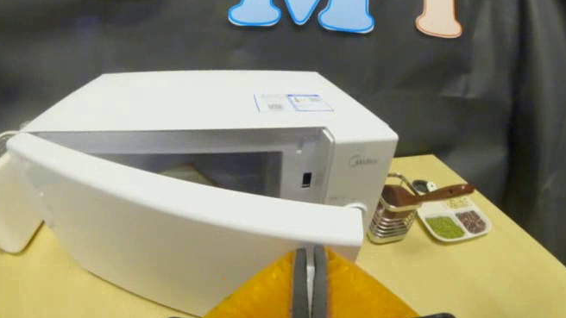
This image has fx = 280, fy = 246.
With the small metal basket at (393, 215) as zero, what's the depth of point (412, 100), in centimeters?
26.6 cm
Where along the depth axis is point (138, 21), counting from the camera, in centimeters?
47.1 cm
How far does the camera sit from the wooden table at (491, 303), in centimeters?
30.3 cm
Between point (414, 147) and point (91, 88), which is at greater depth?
point (414, 147)
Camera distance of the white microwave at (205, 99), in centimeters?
33.0 cm
